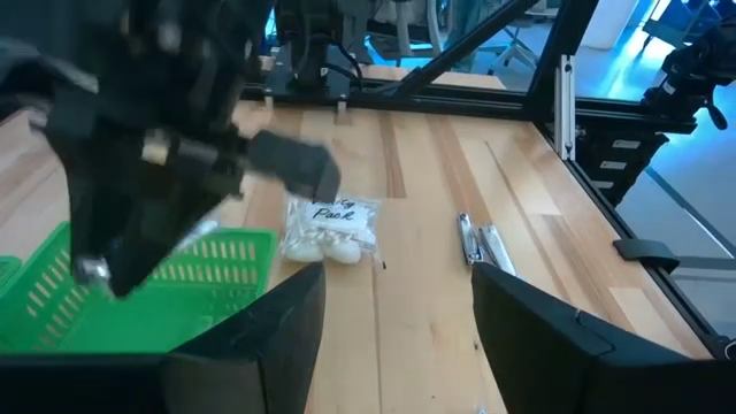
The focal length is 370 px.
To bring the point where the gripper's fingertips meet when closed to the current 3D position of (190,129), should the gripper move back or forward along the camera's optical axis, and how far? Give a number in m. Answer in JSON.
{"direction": "forward", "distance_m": 0.048}

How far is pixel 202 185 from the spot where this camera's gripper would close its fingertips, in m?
0.10

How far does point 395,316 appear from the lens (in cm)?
29.9

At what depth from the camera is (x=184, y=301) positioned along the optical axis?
0.944ft

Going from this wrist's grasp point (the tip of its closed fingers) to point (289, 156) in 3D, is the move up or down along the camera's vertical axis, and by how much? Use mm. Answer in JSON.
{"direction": "up", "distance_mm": 41}

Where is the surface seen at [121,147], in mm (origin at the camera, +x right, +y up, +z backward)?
(-103, 26, -153)

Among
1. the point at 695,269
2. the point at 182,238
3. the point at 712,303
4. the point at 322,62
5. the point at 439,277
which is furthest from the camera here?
the point at 695,269

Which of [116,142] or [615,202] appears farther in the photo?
[615,202]

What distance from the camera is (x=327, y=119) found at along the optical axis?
0.54 metres

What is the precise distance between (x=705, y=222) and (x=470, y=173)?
204.7cm

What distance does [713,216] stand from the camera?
1.87 m

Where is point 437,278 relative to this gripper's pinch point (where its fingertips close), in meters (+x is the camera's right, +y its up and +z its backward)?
(0.050, -0.042, -0.223)

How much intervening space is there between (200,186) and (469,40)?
0.47 m

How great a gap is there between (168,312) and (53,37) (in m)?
0.22

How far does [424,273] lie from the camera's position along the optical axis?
0.34 meters

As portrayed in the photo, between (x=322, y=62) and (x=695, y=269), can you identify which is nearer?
(x=322, y=62)

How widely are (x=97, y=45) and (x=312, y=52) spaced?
1.469 feet

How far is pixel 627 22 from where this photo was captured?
358.2 cm

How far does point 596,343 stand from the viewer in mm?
62

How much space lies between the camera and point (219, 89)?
0.531 feet

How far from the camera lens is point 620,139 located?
2.022 feet

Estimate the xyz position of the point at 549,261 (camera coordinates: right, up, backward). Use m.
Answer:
(0.175, -0.050, -0.363)

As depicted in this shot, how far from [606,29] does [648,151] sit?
3.86 meters

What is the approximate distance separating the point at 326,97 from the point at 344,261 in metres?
0.31

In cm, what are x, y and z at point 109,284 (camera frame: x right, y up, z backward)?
(-12.2, -3.5, -17.2)

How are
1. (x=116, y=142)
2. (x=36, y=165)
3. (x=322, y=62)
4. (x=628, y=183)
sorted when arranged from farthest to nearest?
(x=628, y=183) → (x=322, y=62) → (x=36, y=165) → (x=116, y=142)

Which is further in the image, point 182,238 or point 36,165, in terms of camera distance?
point 36,165
